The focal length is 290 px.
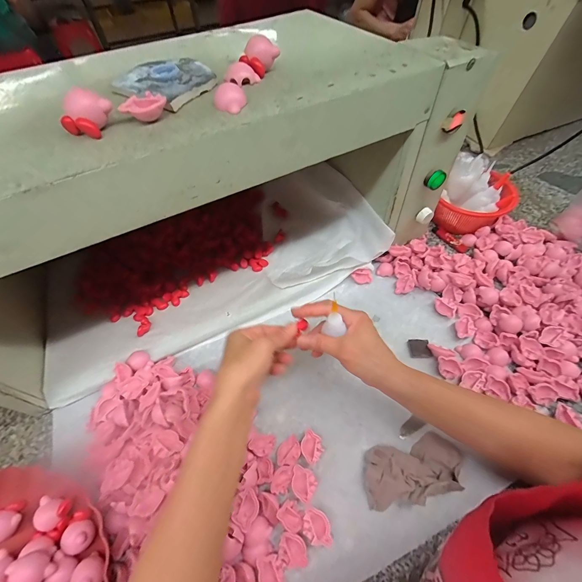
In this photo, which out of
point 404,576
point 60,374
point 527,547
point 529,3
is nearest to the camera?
point 527,547

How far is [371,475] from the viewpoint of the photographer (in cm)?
33.9

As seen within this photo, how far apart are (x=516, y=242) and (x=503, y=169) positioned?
293 millimetres

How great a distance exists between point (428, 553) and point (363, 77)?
49.6 cm

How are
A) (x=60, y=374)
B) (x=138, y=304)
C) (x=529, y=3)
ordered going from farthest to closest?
1. (x=529, y=3)
2. (x=138, y=304)
3. (x=60, y=374)

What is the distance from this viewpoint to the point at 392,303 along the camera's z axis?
1.603ft

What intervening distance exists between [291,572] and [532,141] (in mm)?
1018

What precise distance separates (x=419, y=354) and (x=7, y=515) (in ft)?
1.75

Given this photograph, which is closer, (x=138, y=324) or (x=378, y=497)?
(x=378, y=497)

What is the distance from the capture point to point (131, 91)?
0.921 ft

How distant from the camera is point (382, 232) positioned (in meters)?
0.48

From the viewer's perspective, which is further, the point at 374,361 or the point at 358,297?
the point at 358,297

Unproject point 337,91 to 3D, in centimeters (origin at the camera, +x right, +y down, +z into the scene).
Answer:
(4.5, -19.3, 28.4)

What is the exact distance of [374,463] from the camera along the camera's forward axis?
1.141ft

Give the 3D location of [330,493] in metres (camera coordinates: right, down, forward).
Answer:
(0.046, 0.234, 0.340)

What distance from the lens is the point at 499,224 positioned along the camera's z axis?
0.55 meters

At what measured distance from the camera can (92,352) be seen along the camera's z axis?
426mm

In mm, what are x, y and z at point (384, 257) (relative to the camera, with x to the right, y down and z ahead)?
(167, -61, 524)

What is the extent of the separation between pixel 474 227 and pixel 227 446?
573mm

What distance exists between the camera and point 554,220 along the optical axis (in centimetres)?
56.1

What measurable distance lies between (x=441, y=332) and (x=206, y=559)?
402mm

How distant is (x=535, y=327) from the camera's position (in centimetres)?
42.6
